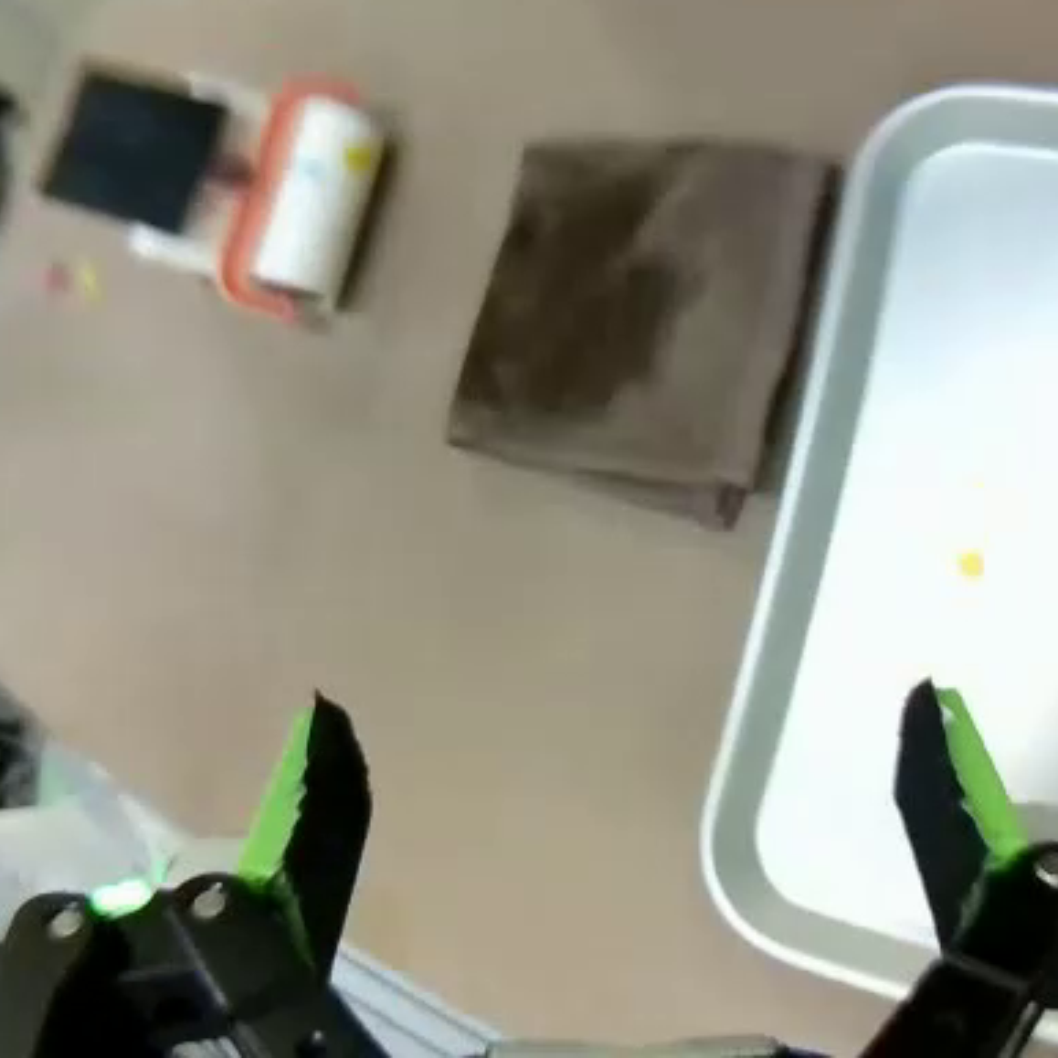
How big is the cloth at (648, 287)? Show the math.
Real span: about 16.1 cm
Endpoints: (593, 478), (690, 143)
Span in the image = sqrt((690 - 593)^2 + (478 - 143)^2) = 349 px
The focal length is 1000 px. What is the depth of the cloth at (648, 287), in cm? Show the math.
Distance from the camera = focal length * real span / span in the image = 1000 * 16.1 / 349 = 46.1 cm
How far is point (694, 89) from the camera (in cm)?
47.1
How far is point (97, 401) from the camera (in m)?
0.655
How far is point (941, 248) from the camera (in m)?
0.397
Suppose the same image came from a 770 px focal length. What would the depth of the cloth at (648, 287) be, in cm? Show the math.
Distance from the camera = focal length * real span / span in the image = 770 * 16.1 / 349 = 35.5 cm
